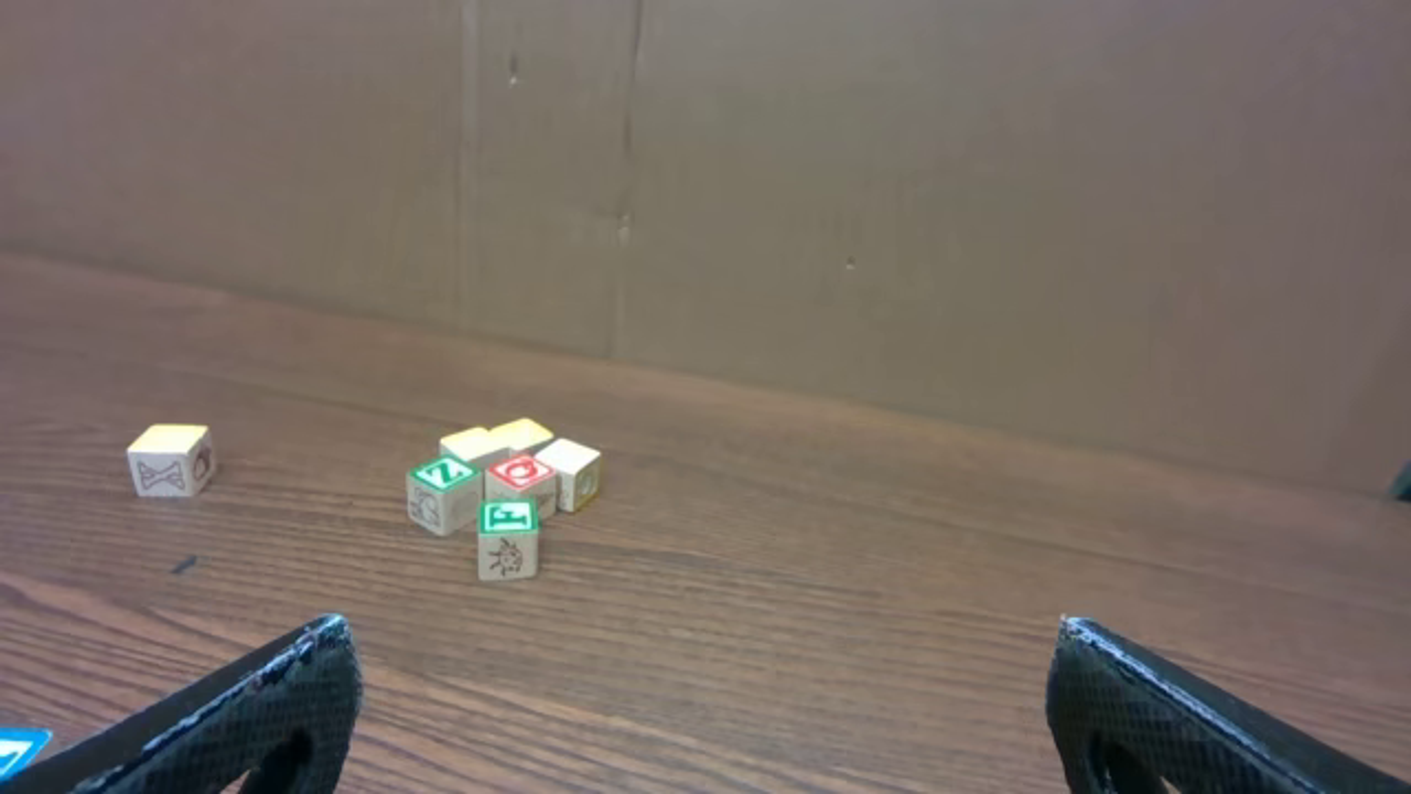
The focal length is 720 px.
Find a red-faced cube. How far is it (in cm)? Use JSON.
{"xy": [521, 477], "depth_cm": 40.8}
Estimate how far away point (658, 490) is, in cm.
46.9
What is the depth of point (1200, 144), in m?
0.510
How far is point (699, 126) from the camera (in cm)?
56.8
